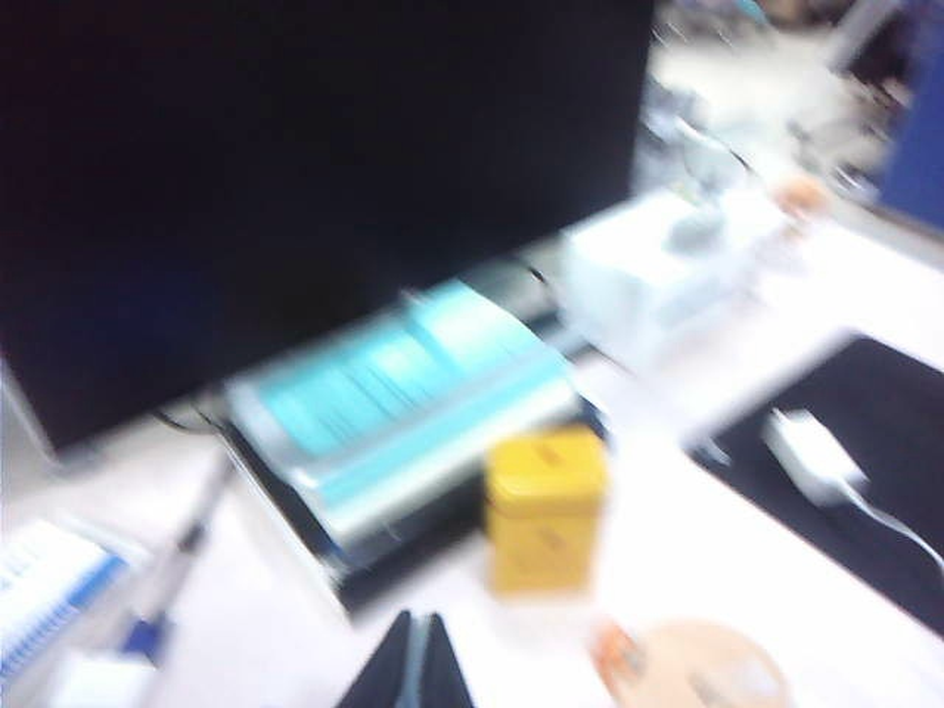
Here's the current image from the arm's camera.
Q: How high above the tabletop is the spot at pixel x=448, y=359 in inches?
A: It's 4 inches up.
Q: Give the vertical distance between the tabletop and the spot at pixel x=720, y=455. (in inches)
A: It's 0 inches up.
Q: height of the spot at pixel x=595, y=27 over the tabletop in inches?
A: Its height is 14 inches.
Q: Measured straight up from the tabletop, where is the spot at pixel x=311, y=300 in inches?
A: It's 9 inches up.
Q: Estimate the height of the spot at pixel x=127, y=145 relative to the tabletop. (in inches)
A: It's 14 inches up.
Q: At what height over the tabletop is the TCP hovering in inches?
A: The tips are 16 inches up.
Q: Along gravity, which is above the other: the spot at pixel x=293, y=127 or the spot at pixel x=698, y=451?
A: It's the spot at pixel x=293, y=127.
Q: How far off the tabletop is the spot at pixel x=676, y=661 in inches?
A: It's 3 inches up.
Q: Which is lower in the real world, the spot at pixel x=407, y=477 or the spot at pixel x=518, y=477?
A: It's the spot at pixel x=407, y=477.
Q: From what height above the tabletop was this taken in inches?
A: It's 19 inches up.
